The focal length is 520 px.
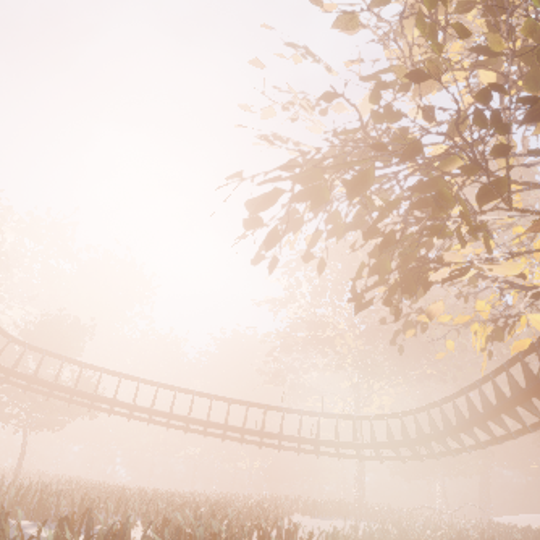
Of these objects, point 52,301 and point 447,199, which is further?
point 52,301

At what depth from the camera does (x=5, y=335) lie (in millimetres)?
22461

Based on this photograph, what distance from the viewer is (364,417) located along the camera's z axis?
23422 mm

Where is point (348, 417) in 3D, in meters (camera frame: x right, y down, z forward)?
(3.77, 7.18, 23.77)

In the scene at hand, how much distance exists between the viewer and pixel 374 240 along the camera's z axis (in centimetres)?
1022

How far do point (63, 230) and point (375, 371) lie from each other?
163ft

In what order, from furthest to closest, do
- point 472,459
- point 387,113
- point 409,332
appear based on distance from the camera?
point 472,459, point 409,332, point 387,113

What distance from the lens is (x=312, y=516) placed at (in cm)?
3424

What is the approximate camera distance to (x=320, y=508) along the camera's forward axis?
118 feet

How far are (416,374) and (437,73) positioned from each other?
3817 cm

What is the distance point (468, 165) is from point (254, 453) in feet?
240

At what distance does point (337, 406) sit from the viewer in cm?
4876

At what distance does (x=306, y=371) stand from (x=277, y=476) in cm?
2772

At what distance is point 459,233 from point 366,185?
5.69 feet

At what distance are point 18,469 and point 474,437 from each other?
27.8 m

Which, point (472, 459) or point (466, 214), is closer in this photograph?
point (466, 214)

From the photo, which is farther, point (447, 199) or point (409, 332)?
point (409, 332)

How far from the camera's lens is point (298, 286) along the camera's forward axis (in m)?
45.0

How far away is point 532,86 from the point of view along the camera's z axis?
10064mm

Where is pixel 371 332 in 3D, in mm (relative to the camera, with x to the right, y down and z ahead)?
(7819, 5066, 39293)

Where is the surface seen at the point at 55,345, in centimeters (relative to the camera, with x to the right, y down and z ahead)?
(-1411, 523, 3408)

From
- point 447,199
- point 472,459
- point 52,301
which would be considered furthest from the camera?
point 52,301

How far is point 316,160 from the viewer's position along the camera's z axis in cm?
1046
